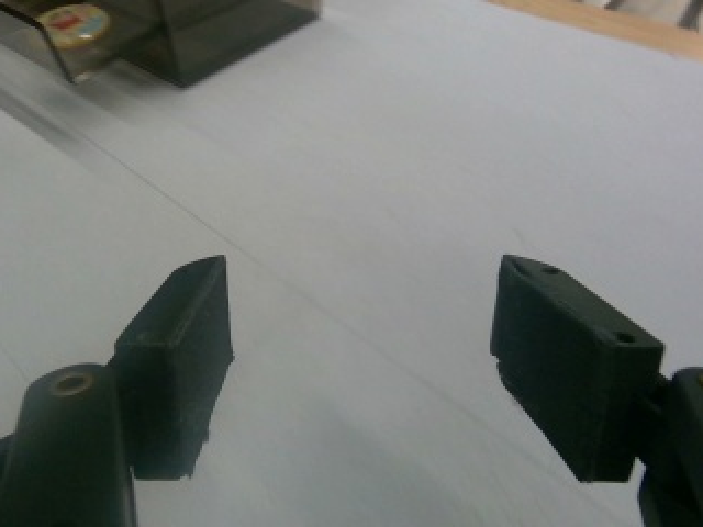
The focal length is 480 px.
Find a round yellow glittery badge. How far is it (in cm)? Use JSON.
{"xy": [75, 23], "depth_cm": 23.1}
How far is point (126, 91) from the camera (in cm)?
29.5
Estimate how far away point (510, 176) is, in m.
0.235
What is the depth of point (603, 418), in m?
0.070
